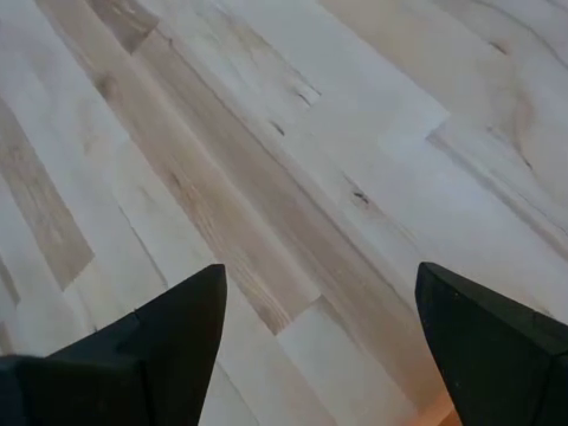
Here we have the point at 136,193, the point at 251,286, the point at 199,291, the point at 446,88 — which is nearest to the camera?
the point at 199,291

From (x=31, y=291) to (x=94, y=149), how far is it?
13.9 cm

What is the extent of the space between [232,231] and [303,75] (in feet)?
0.40

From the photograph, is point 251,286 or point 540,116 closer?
point 540,116

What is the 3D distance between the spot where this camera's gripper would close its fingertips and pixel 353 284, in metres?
0.13

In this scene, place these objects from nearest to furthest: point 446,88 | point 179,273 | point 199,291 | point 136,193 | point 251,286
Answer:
1. point 199,291
2. point 446,88
3. point 251,286
4. point 179,273
5. point 136,193

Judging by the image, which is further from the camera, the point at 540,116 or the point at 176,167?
the point at 176,167

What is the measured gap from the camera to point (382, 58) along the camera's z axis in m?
0.25

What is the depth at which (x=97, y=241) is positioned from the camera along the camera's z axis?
32.0 cm

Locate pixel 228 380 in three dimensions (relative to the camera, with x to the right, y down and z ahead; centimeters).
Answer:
(-3.7, 11.3, 25.8)

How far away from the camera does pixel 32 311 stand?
337 millimetres

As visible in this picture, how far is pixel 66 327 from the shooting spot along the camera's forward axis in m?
0.32

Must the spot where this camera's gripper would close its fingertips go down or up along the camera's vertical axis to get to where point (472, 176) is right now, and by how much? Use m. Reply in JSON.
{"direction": "up", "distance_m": 0.040}

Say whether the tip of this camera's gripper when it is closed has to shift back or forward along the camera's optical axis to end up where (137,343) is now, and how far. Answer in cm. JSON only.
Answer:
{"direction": "back", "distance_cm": 4.7}

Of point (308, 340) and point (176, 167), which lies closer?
point (308, 340)

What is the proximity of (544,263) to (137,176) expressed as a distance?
286 millimetres

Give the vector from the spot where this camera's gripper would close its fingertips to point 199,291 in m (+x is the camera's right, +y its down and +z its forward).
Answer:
(-0.030, -0.002, -0.024)

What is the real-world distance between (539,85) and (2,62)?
0.49m

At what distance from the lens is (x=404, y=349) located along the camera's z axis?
221mm

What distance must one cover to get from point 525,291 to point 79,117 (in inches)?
14.58

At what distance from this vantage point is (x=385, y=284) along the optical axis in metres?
0.23

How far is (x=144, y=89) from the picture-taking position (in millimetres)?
324

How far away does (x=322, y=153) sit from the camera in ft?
0.84

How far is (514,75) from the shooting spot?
21.9 cm

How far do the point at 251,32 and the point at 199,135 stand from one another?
0.09 metres

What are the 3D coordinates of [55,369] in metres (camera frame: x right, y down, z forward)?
(-0.024, 0.017, 0.040)

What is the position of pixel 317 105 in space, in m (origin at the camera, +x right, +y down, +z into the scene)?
(0.023, -0.073, 0.263)
